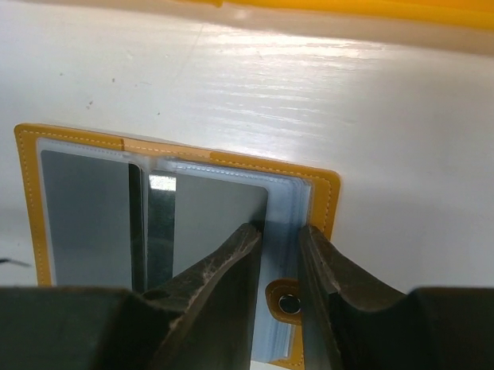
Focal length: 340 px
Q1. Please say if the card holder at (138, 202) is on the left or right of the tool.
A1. left

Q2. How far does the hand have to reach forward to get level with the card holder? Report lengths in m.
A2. 0.021

